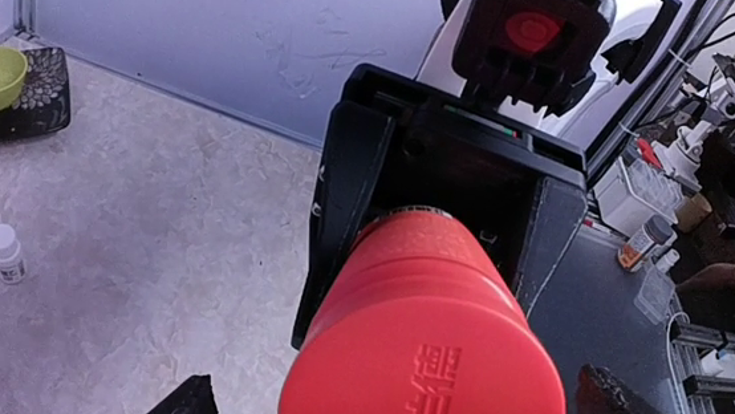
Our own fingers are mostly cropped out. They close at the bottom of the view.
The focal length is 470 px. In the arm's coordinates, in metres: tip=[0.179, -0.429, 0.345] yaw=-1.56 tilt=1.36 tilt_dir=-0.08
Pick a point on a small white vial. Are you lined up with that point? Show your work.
Small white vial: pixel (5, 247)
Going straight down, the gripper lands at: (397, 401)
Gap right in the picture ≈ -0.263 m
Gap up in the picture ≈ 0.166 m
Picture right, in the arm's axes = (cos(yaw), sin(yaw)) = (cos(-1.56), sin(-1.56)) = (0.011, -1.000)
Picture up, in the arm's axes = (-sin(yaw), cos(yaw)) = (1.000, 0.011)
Move = gap right * picture right + gap up * picture up = -0.263 * (0.011, -1.000) + 0.166 * (1.000, 0.011) = (0.163, 0.265) m
Target = tip + move = (0.179, -0.429) + (0.163, 0.265) = (0.342, -0.164) m
Length of the move = sqrt(0.163^2 + 0.265^2) = 0.311 m
Lined up (within 0.02 m)? 0.311 >= 0.02, so no
